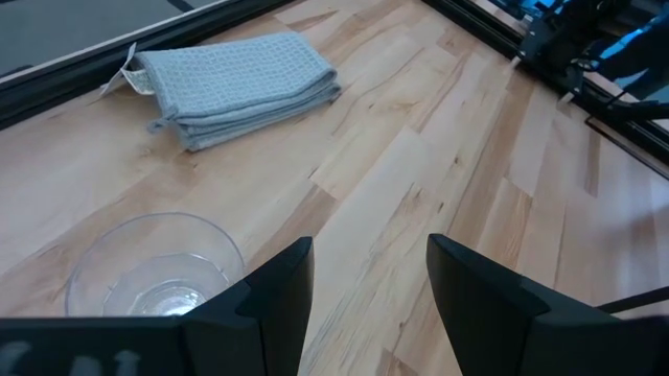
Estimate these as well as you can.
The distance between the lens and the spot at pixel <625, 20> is 47.6 cm.
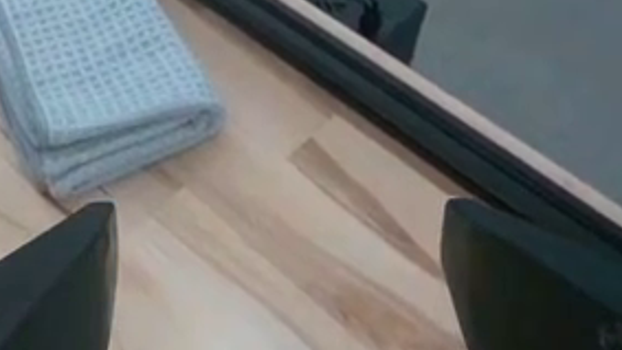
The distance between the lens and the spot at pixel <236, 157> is 36.7 cm.
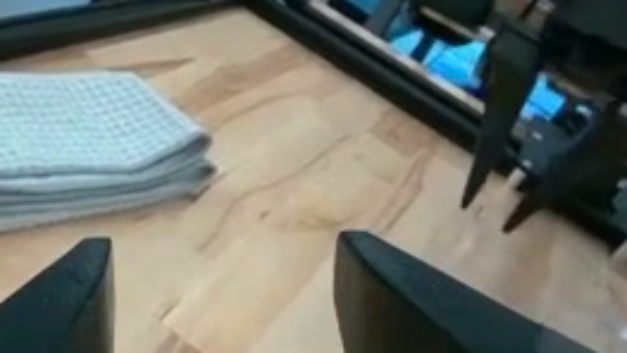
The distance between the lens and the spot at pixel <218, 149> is 51.2 cm.
